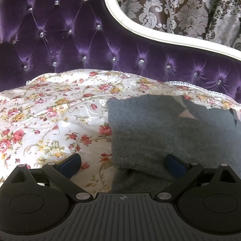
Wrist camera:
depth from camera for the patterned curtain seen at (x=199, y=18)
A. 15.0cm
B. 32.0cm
B
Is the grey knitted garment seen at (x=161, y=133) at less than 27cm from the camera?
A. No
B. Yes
B
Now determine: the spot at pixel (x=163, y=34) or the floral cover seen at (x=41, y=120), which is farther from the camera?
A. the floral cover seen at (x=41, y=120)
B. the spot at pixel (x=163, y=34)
B
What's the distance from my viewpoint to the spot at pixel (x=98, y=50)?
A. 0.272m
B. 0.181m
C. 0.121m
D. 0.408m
D
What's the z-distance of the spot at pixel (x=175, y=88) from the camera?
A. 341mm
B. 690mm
A
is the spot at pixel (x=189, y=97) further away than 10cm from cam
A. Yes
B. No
A
